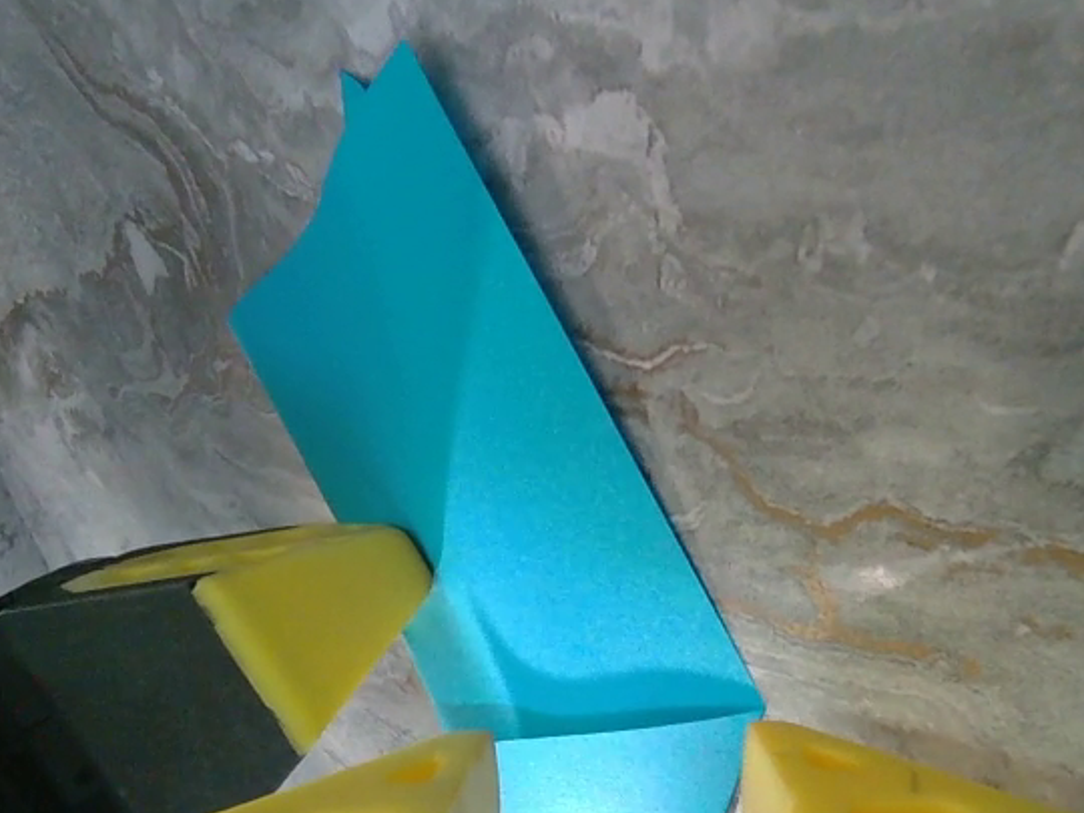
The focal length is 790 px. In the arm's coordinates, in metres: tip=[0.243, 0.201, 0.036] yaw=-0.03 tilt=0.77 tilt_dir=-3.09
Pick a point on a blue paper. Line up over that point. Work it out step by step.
Blue paper: at (412, 354)
Spot straight below the gripper: (734, 666)
Gap right in the image ≈ -0.062 m
Gap up in the image ≈ 0.031 m
Image right, in the arm's axes = (cos(yaw), sin(yaw)) = (cos(-0.03), sin(-0.03)) = (1.000, -0.030)
Image up, in the arm's axes = (-sin(yaw), cos(yaw)) = (0.030, 1.000)
Move = gap right * image right + gap up * image up = -0.062 * (1.000, -0.030) + 0.031 * (0.030, 1.000) = (-0.061, 0.033) m
Target = tip + move = (0.243, 0.201) + (-0.061, 0.033) = (0.182, 0.234) m
Length of the move = sqrt((-0.061)^2 + 0.033^2) = 0.069 m
Lined up before moving (within 0.02 m)? 0.069 >= 0.02, so no
